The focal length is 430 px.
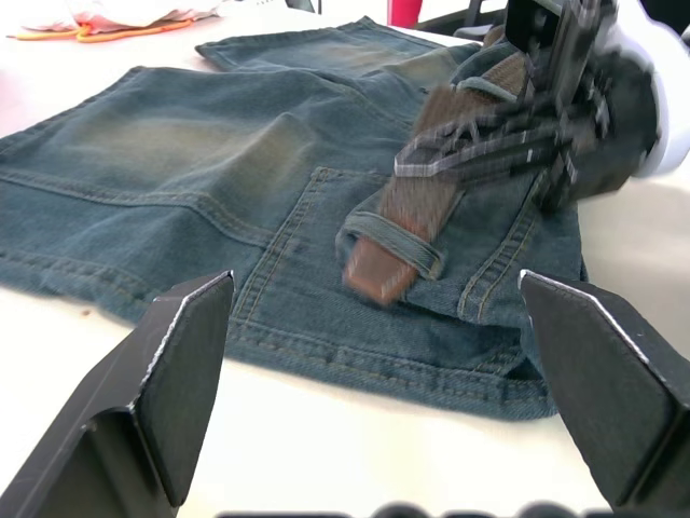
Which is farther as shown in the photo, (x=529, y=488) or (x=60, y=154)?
(x=60, y=154)

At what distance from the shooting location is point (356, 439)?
0.466ft

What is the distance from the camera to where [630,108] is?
6.59 inches

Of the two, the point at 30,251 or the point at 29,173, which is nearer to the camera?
the point at 30,251

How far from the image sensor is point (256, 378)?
159 millimetres

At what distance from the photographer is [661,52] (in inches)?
6.30

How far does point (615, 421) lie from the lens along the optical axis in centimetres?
6.9

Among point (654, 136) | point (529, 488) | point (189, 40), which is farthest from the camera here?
point (189, 40)

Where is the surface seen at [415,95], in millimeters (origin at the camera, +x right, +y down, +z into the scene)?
(65, -148, 386)

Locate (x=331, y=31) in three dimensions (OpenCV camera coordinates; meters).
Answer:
(-0.018, -0.306, 0.569)

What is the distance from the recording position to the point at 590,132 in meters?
0.177

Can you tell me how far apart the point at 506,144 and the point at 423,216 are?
48mm

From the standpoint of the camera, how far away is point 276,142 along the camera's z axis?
0.941 feet

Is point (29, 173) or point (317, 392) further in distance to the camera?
point (29, 173)

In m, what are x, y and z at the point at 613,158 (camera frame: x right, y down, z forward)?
(0.110, -0.040, 0.170)

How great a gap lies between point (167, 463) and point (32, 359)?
5.23 inches

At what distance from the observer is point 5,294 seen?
187 mm

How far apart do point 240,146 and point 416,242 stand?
0.538 feet

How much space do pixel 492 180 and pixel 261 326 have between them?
12.2cm

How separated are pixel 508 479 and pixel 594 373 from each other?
0.249 ft

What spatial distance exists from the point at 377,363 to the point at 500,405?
0.153ft

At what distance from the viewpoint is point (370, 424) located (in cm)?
14.6

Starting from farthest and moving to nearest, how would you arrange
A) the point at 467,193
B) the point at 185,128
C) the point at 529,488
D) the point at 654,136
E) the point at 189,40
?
the point at 189,40
the point at 185,128
the point at 467,193
the point at 654,136
the point at 529,488
